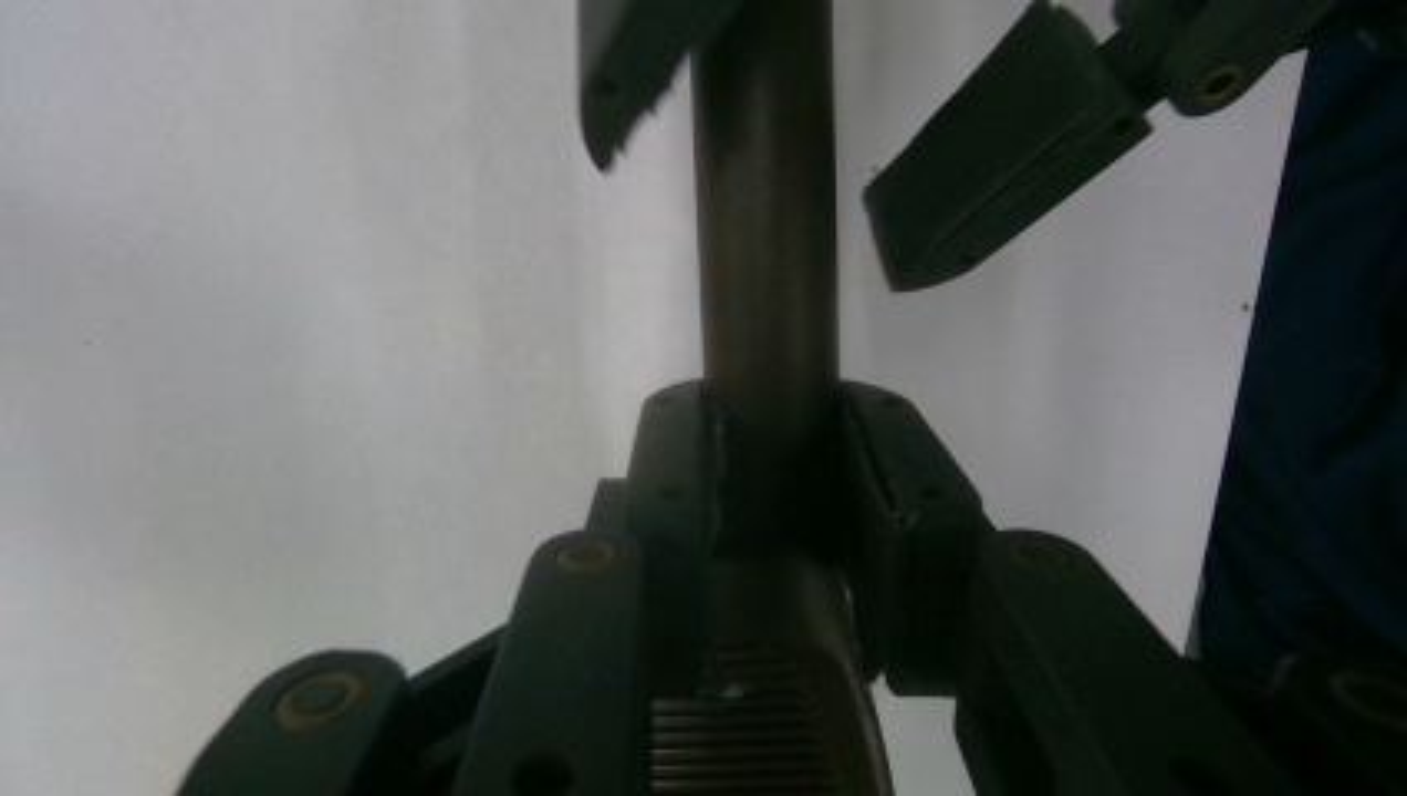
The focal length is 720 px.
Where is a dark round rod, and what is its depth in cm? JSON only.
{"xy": [764, 107], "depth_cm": 7.6}
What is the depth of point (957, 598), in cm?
7.1
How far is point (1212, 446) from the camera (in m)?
0.182
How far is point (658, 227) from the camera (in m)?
0.163
